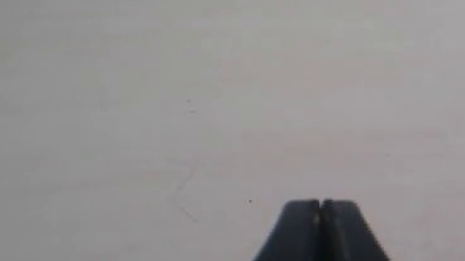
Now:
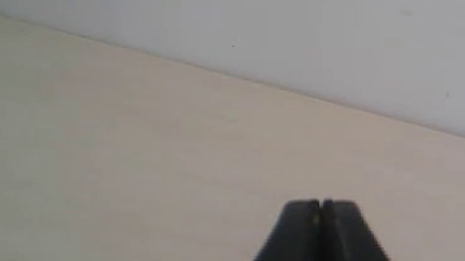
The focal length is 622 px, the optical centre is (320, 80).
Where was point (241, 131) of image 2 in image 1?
[66, 25]
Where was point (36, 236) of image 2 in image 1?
out of view
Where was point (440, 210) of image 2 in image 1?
[329, 51]
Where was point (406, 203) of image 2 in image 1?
[288, 55]
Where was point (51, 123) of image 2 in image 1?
out of view
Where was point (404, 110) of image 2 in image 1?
out of view
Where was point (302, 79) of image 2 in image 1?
out of view
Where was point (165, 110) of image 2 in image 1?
out of view
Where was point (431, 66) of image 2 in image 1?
out of view
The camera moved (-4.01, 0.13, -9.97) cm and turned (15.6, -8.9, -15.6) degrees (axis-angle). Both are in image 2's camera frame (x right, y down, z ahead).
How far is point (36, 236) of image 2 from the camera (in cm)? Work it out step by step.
Same point in image 1: out of view, so can't triangulate
Depth: about 40.1 cm
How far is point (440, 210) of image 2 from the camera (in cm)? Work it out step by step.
Same point in image 1: (329, 51)
Lens distortion: small
Without the rotation = (329, 51) rotated by (-15.6, 8.9, 15.6) degrees = (412, 239)
Disparity in y = 239 - 210 = 29 px
Pixels from centre = 239 - 80 = 159 px
Depth = (focal length * move down - pixels from centre * move ahead) / disparity = (622 * 0.13 - 159 * (-9.97)) / 29 = (80.86 - (-1585.23)) / 29 = 1666.09 / 29 = 57.5 cm
